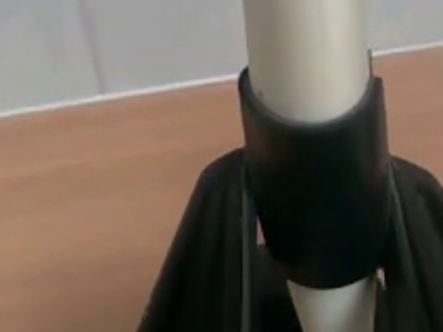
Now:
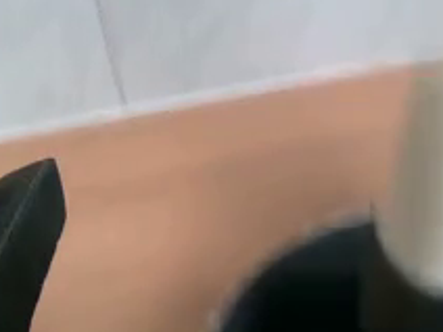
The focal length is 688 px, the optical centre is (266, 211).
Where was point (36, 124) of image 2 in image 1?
[12, 110]
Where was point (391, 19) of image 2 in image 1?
[390, 6]
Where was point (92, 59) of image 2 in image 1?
[71, 43]
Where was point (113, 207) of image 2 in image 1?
[84, 200]
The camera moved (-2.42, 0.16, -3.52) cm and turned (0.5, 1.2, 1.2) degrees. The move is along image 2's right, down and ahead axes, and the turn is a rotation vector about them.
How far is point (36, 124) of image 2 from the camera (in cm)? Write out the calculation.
In image 1: (12, 110)
Lens distortion: small
Corrected for the turn = (12, 110) rotated by (-0.5, -1.2, -1.2) degrees = (-6, 121)
Disparity in x = -6 - 36 = -42 px
Pixels from centre = -6 - 266 = -272 px
Depth = (focal length · move right - pixels from centre · move ahead) / disparity = (688 · (-2.42) - (-272) · (-3.52)) / (-42) = (-1664.96 - 957.44) / (-42) = -2622.4 / (-42) = 62.4 cm
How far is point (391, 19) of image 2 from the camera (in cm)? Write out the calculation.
In image 1: (390, 6)
Lens distortion: small
Corrected for the turn = (390, 6) rotated by (-0.5, -1.2, -1.2) degrees = (371, 11)
Disparity in x = 371 - 391 = -20 px
Pixels from centre = 371 - 266 = 105 px
Depth = (focal length · move right - pixels from centre · move ahead) / disparity = (688 · (-2.42) - 105 · (-3.52)) / (-20) = (-1664.96 - (-369.6)) / (-20) = -1295.36 / (-20) = 64.8 cm
